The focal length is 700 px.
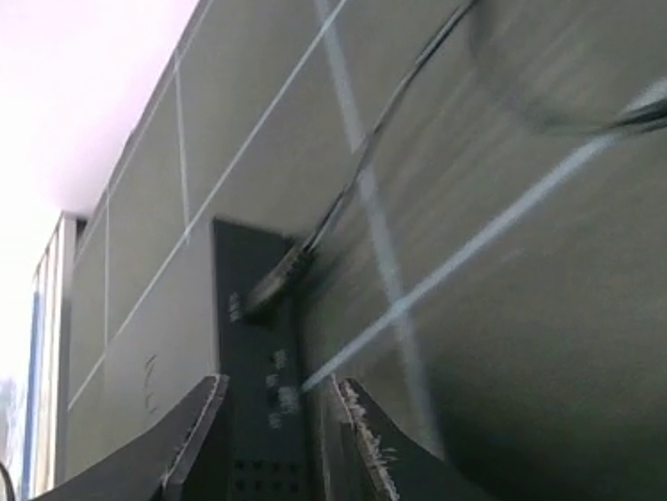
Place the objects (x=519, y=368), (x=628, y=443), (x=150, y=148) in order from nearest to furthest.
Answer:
(x=628, y=443) → (x=519, y=368) → (x=150, y=148)

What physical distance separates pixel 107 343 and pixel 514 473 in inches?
10.89

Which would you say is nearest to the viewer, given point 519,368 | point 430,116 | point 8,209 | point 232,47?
point 519,368

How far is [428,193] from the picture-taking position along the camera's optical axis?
15.9 cm

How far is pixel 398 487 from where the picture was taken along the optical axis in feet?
0.272

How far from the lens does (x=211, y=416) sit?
109mm

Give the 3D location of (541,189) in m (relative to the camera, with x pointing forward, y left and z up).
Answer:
(0.132, -0.038, 0.011)

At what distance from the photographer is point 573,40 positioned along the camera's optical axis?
133 mm

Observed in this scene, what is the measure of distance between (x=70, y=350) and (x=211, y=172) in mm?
211

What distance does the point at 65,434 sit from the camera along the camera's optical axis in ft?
1.351

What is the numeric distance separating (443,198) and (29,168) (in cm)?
39.3

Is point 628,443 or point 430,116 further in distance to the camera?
point 430,116

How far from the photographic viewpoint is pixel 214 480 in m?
0.105

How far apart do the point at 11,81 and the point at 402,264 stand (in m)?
0.337

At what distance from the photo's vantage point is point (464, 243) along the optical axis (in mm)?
146

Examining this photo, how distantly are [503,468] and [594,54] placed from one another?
7.5 cm

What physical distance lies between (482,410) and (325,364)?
0.186ft

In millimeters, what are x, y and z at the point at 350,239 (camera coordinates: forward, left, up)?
(182, -4, 2)

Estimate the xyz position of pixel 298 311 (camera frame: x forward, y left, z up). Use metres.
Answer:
(0.196, 0.010, -0.017)

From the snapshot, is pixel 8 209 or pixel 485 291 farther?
pixel 8 209

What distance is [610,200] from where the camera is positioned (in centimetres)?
11.8

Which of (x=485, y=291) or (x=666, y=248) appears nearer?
(x=666, y=248)

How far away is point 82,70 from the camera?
40.6 cm
